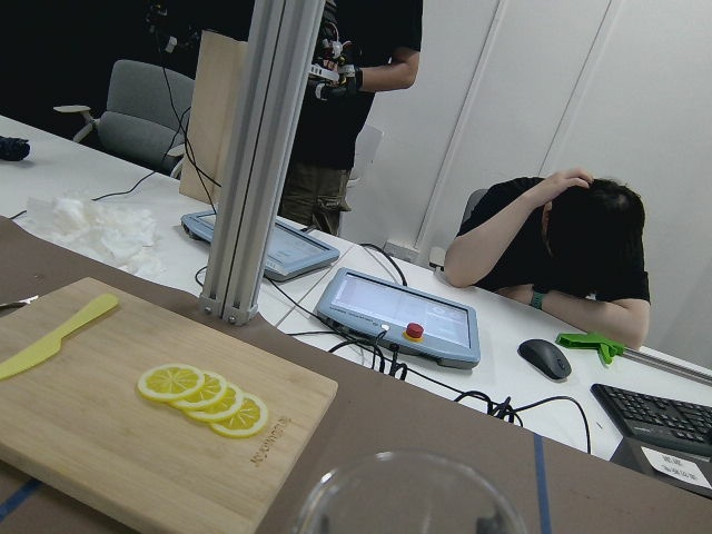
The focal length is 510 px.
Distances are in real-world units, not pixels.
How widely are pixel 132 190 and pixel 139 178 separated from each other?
0.10 meters

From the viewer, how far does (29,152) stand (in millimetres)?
1220

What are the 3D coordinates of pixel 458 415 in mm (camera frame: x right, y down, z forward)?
(118, 174, 597)

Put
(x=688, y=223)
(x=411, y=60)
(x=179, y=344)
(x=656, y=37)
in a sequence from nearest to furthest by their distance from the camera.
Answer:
(x=179, y=344) → (x=411, y=60) → (x=656, y=37) → (x=688, y=223)

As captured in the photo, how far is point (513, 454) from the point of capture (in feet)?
1.83

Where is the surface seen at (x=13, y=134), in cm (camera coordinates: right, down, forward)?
(-92.6, -35.4, 138.1)

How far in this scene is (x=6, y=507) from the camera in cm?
35.3

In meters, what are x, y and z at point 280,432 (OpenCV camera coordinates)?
(-0.069, 0.152, 0.467)

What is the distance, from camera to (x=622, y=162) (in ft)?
7.25

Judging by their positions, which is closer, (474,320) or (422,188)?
(474,320)

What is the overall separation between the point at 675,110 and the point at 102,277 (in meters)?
2.27

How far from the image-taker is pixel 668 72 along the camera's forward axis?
2.06 meters

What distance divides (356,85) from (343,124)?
18.8 cm

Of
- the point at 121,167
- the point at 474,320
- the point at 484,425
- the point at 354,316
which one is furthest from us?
the point at 121,167

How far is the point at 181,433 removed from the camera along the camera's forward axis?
1.425 feet

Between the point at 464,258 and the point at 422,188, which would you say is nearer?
the point at 464,258

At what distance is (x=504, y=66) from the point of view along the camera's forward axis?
220.6cm

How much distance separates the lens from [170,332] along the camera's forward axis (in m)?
0.56

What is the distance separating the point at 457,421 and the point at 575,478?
0.14 meters

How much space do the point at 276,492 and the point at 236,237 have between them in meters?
0.29

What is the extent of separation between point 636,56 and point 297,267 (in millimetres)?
1834

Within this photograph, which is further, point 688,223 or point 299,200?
point 688,223

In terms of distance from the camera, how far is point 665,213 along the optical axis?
87.86 inches
